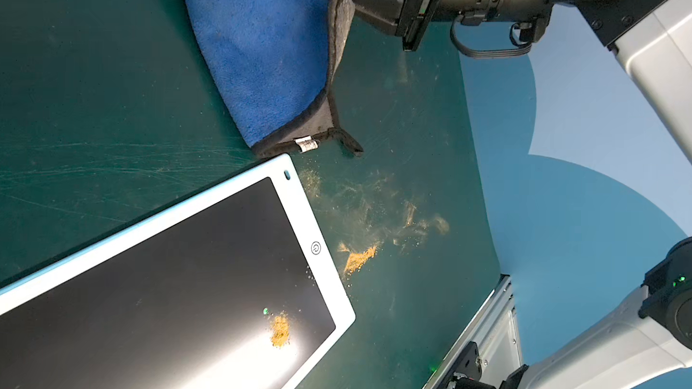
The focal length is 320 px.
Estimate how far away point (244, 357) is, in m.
0.27
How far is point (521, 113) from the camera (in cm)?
57.0
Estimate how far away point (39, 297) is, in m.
0.18
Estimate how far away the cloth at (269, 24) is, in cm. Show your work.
Real size ≈ 11.4 cm
Opposite edges: (197, 40), (342, 9)
Size in pixels = √((342 − 197)² + (40 − 9)²) = 148 px
Distance = focal length × real size ÷ size in pixels = 320 × 11.4 ÷ 148 = 24.6 cm
